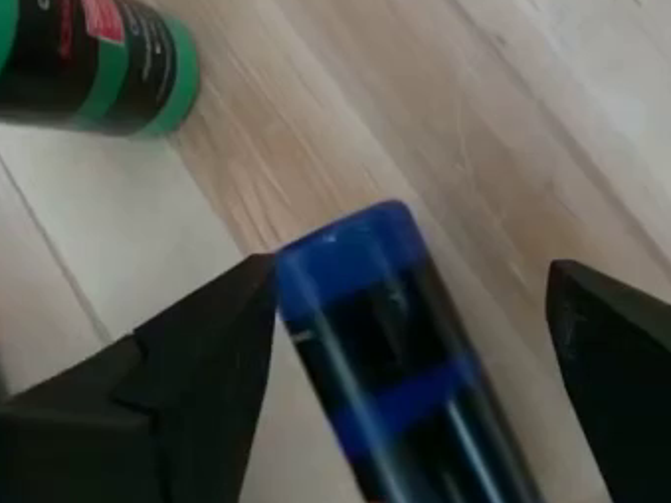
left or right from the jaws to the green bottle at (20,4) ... left
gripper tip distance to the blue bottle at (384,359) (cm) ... 2.0
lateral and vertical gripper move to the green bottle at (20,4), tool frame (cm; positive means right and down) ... (-6.5, -4.5)
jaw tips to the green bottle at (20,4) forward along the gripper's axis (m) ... 0.011
